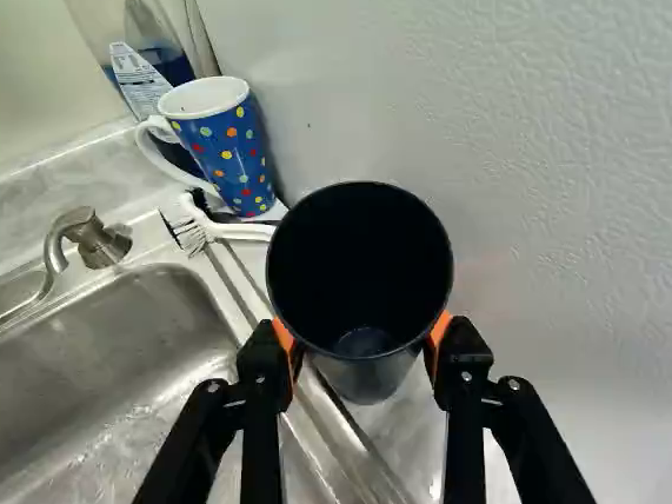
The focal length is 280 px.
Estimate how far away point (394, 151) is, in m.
0.169
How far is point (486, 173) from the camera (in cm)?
12.7
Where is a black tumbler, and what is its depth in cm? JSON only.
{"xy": [361, 262], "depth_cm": 16.2}
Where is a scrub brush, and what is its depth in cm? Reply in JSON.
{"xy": [193, 226], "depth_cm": 31.6}
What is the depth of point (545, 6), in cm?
8.0
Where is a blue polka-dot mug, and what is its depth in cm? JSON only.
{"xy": [210, 113], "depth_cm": 26.1}
